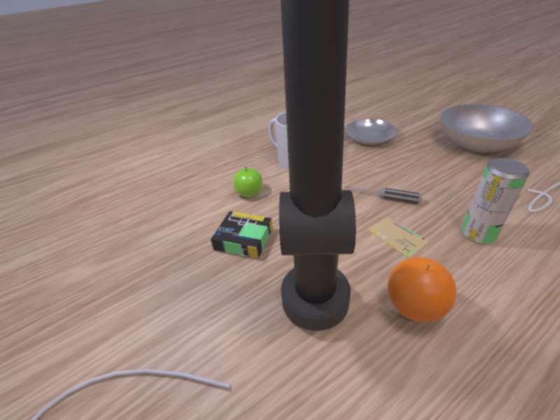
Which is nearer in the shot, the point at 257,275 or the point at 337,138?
the point at 337,138

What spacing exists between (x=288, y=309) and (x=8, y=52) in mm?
2371

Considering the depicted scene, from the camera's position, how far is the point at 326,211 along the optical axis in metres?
0.333

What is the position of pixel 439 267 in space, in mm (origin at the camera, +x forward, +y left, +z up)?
(410, -200, -72)

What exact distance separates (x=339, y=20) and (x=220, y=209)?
1.468 feet

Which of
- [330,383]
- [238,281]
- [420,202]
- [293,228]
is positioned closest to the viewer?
[293,228]

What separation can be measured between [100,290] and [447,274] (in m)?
0.501

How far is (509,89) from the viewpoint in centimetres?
100.2

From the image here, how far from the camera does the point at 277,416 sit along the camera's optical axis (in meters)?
0.360

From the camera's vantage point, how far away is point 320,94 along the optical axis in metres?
0.276

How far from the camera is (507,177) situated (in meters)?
0.449

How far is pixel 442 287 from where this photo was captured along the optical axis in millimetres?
391

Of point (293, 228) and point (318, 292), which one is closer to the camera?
point (293, 228)

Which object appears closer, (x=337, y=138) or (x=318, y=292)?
(x=337, y=138)

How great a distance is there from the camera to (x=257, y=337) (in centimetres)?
43.3

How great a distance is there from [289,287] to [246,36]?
1710 mm

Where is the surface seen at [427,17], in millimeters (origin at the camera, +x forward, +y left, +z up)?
(1851, -834, 1088)

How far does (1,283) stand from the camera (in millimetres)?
535

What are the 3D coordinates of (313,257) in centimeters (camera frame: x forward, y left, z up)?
(36.8, -3.8, -5.3)

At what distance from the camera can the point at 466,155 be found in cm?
73.6

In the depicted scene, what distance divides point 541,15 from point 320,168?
2.186 m

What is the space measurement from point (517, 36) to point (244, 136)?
1.404m

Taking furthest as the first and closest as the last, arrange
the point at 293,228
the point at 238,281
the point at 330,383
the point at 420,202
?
1. the point at 420,202
2. the point at 238,281
3. the point at 330,383
4. the point at 293,228
